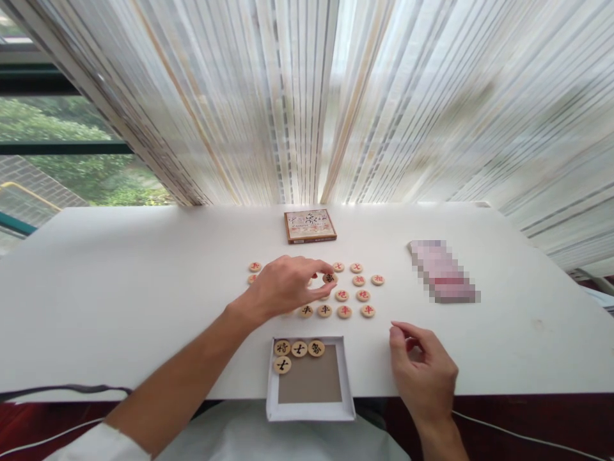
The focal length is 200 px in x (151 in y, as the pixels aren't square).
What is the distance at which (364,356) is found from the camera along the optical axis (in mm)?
316

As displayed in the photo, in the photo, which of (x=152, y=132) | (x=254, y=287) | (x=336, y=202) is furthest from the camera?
(x=336, y=202)

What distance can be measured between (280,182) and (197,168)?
201 millimetres

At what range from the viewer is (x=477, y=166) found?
18.23 inches

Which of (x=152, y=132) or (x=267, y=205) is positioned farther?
(x=267, y=205)

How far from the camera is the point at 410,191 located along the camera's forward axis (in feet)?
1.85

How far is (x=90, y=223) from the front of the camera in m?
0.52

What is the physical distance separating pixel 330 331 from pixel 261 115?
510mm

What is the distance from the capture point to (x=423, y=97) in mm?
312

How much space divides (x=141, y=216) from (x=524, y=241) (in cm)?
98.8

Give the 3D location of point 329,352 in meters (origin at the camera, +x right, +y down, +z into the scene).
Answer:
(0.035, 0.253, 0.319)

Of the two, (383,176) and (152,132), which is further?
(383,176)

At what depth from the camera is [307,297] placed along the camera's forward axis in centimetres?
27.5

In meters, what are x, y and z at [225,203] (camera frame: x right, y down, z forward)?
(-0.240, -0.105, 0.575)

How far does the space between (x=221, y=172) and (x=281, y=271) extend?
1.154 ft

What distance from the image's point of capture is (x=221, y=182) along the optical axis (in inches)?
19.86

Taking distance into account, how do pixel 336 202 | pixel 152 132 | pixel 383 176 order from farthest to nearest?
pixel 336 202, pixel 383 176, pixel 152 132

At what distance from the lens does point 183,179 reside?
1.512 feet

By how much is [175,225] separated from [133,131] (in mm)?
293

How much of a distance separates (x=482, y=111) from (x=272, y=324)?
1.996 ft

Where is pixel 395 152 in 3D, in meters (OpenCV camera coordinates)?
(0.183, -0.215, 0.417)

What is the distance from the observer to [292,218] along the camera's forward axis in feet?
1.66
